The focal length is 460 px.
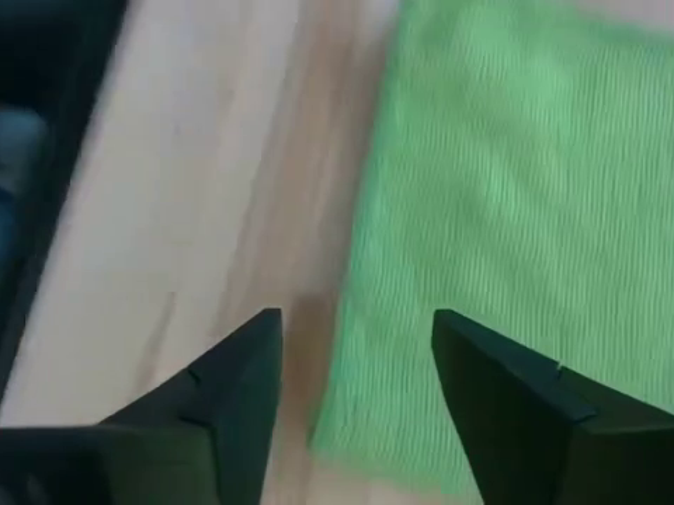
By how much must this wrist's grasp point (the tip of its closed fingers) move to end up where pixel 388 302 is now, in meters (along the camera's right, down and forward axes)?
(0.011, 0.000, 0.062)

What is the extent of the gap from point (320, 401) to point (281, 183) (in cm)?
8.4

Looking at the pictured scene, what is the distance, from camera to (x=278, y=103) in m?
0.185

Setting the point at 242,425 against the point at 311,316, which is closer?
the point at 242,425

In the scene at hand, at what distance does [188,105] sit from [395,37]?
90 mm

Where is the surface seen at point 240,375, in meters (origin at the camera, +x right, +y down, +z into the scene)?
(-0.015, 0.019, 0.071)

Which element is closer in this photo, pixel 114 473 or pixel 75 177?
pixel 114 473

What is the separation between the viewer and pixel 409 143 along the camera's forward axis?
0.597 ft

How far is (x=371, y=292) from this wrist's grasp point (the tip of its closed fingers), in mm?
63

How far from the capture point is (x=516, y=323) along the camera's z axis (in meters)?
0.170

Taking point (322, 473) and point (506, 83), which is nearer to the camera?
point (322, 473)

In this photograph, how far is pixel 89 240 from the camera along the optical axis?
17.5 cm

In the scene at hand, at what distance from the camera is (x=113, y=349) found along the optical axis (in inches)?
6.64

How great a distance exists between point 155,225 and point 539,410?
0.153m

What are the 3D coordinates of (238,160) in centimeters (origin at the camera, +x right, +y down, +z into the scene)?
(-3.9, -3.7, 18.1)

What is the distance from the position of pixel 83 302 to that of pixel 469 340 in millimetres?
148

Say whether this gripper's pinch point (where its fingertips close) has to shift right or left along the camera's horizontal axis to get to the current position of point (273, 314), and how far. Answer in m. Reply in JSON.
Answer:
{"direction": "left", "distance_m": 0.023}

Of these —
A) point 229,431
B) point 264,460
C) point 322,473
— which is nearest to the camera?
point 229,431

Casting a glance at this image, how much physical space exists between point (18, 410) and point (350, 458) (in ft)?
0.405

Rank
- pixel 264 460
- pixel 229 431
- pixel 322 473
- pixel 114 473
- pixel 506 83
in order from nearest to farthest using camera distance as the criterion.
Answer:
pixel 114 473, pixel 229 431, pixel 264 460, pixel 322 473, pixel 506 83

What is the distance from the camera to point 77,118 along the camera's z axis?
184 mm

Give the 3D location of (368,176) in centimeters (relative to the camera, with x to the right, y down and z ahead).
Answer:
(1.2, -3.0, 18.0)

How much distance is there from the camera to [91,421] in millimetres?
164

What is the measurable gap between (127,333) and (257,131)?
93 mm

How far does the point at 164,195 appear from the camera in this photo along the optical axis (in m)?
0.178

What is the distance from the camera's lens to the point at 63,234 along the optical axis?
0.576 feet

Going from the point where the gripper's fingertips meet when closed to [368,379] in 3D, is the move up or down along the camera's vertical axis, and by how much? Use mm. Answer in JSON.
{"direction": "down", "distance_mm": 28}
